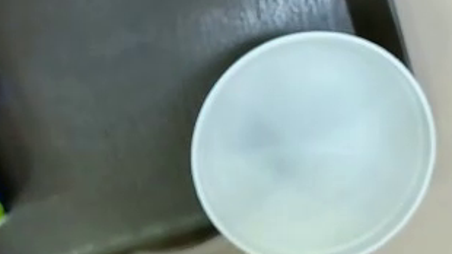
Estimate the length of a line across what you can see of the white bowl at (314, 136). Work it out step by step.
Real span: about 12.6 cm
Edges: (191, 150), (435, 150)
Span in pixels = 435 - 191 = 244 px
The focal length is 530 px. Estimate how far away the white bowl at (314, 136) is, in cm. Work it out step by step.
Distance from the camera = focal length * real span / span in pixels = 530 * 12.6 / 244 = 27.4 cm
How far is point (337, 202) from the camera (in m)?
0.285
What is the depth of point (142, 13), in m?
0.279
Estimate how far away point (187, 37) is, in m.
0.284
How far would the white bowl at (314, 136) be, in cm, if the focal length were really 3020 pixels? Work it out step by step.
Distance from the camera = focal length * real span / span in pixels = 3020 * 12.6 / 244 = 156.0 cm
